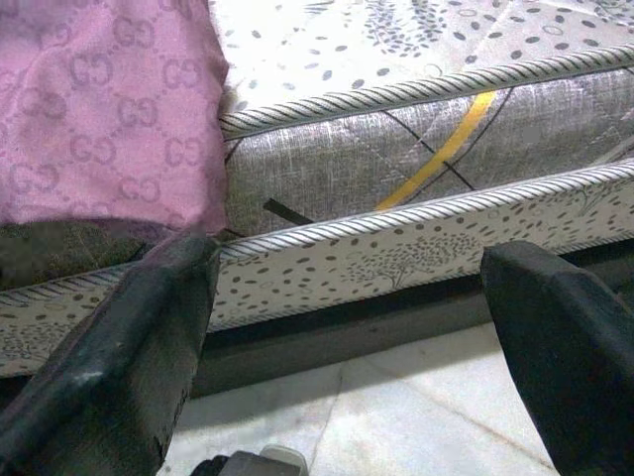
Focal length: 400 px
What's the distance to point <175, 379> from the camera position? A rough figure will do.
7 centimeters
Check whether point <461, 187> lies at a greater depth than point <452, 379>.
No
If I drew a straight line from point <461, 187> to point <596, 426>, how long would it be? A rough figure will do.
20 centimeters
How much extra depth does point <605, 150> have over point <516, 364>? A rough figure will do.
17 centimeters
Work out how far point <385, 46> is from the camera's viewpoint. A rough figure will do.
23 centimeters
Need depth of point <596, 426> from the camera. A rough figure will do.
6 centimeters
